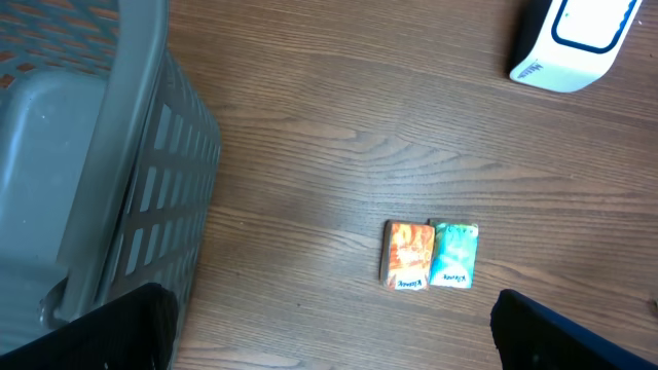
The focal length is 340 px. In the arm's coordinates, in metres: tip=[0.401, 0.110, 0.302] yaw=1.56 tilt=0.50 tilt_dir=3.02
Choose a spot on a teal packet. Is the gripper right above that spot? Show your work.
Teal packet: pixel (455, 241)
Where the gripper would land: (314, 225)
Gap right in the picture ≈ 0.160 m
Gap up in the picture ≈ -0.015 m
Picture right, in the arm's axes = (cos(yaw), sin(yaw)) = (cos(1.56), sin(1.56)) = (0.011, 1.000)
Picture up, in the arm's axes = (-sin(yaw), cos(yaw)) = (-1.000, 0.011)
Move = gap right × picture right + gap up × picture up = 0.160 × (0.011, 1.000) + (-0.015) × (-1.000, 0.011) = (0.017, 0.160) m
Goal = tip + move = (0.401, 0.110) + (0.017, 0.160) = (0.418, 0.270) m
Distance to move = √(0.017² + 0.160²) = 0.161 m
Lined up (within 0.02 m)? 0.161 ≥ 0.02, so no
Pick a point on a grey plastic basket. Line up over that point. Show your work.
Grey plastic basket: pixel (110, 130)
Where the gripper would land: (314, 225)
Gap right in the picture ≈ -0.075 m
Gap up in the picture ≈ 0.053 m
Picture right, in the arm's axes = (cos(yaw), sin(yaw)) = (cos(1.56), sin(1.56)) = (0.011, 1.000)
Picture up, in the arm's axes = (-sin(yaw), cos(yaw)) = (-1.000, 0.011)
Move = gap right × picture right + gap up × picture up = -0.075 × (0.011, 1.000) + 0.053 × (-1.000, 0.011) = (-0.054, -0.074) m
Goal = tip + move = (0.401, 0.110) + (-0.054, -0.074) = (0.347, 0.036) m
Distance to move = √((-0.054)² + (-0.074)²) = 0.092 m
Lined up to begin with (within 0.02 m)? 0.092 ≥ 0.02, so no
